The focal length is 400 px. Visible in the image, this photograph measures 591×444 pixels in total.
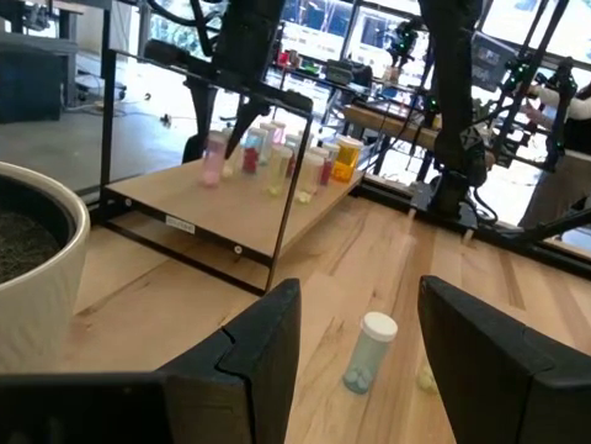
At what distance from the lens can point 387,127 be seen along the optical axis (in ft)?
6.870

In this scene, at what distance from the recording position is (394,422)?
29.7 cm

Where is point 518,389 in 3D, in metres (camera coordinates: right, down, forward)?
(0.034, 0.025, 0.057)

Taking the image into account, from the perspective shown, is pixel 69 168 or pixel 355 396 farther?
pixel 69 168

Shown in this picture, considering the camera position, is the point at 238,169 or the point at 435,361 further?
the point at 238,169

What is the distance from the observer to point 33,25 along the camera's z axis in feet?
9.728

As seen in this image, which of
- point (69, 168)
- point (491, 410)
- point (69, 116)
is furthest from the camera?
point (69, 116)

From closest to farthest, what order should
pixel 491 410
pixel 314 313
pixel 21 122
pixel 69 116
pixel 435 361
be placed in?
pixel 491 410, pixel 435 361, pixel 314 313, pixel 21 122, pixel 69 116

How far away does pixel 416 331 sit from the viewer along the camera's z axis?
407 millimetres

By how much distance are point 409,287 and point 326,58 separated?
3.266 meters

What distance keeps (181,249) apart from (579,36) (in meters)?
4.036

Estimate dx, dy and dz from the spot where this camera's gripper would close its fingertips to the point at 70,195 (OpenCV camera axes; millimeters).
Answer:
(-125, -33, 88)

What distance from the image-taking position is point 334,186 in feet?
2.046

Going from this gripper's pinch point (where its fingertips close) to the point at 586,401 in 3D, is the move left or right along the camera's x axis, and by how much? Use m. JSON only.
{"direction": "right", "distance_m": 0.017}

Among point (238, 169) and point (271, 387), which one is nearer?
point (271, 387)

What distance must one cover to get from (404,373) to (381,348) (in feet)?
0.239

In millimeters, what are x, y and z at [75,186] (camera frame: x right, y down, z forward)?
(-1093, -174, 2057)

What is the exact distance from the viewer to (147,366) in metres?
0.293

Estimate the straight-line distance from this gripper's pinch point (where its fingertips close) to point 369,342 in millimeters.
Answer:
204

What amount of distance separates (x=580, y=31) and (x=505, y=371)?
4220 millimetres

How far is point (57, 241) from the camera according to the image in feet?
0.638

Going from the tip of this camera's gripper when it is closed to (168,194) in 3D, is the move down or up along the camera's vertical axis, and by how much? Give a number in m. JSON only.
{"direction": "up", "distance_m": 0.051}

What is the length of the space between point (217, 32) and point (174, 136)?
288.9cm

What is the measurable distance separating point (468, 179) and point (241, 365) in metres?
0.701

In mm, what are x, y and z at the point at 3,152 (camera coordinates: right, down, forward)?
(-1534, -365, 2191)

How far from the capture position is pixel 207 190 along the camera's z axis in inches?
19.22

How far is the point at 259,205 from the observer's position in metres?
0.484
